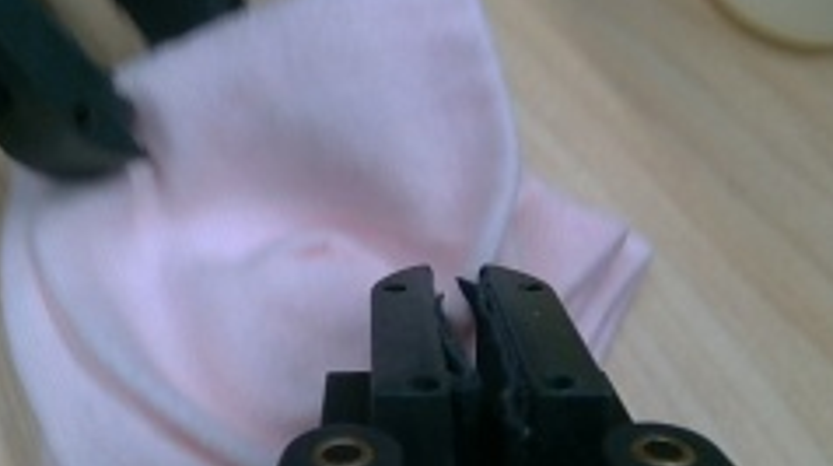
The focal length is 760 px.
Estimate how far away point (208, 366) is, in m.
0.100
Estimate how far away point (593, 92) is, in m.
0.164
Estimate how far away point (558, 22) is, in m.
0.172
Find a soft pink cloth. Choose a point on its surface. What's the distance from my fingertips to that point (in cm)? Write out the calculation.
Where the fingertips would meet: pixel (451, 320), depth ≈ 11.2 cm
Soft pink cloth: pixel (327, 176), depth ≈ 10.8 cm
Forward = object depth − fingertip depth = 10.8 − 11.2 = -0.4 cm
Right of the fingertips ≈ -1.8 cm
Down from the fingertips ≈ -2.1 cm
Straight-line distance = √(forward² + right² + down²) = √((-0.4)² + (-1.8)² + (-2.1)²) = 2.8 cm
